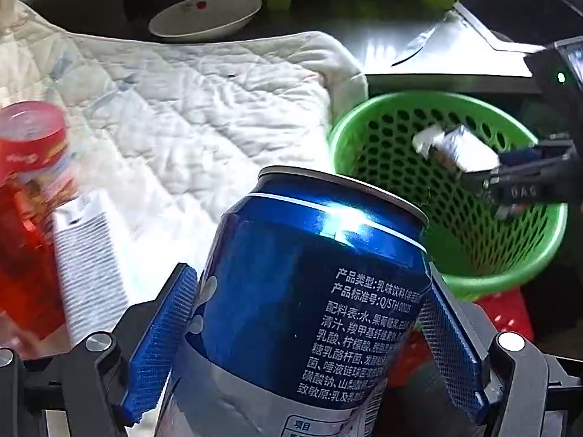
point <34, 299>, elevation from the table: 3 cm.
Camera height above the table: 22 cm.
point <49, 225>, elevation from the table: 6 cm.
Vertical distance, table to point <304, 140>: 0 cm.
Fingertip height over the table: 10 cm.
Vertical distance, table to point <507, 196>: 4 cm.
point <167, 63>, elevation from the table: 0 cm.
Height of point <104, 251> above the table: 6 cm.
